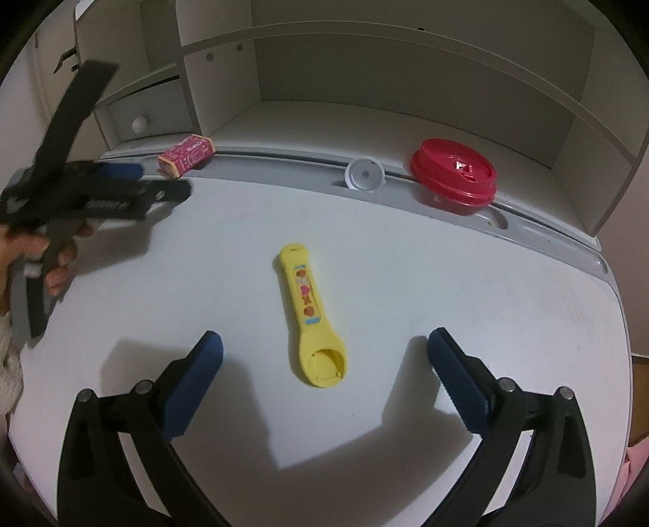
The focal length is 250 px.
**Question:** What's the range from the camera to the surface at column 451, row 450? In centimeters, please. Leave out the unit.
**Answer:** 8.5

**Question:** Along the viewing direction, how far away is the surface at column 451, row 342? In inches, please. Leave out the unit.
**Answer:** 3.7

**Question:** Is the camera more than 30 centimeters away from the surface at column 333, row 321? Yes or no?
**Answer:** No.

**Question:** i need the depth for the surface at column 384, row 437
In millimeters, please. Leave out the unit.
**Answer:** 93

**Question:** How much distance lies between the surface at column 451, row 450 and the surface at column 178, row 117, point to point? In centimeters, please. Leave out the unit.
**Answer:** 41.2

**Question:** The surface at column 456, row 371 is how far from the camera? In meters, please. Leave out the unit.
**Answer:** 0.081

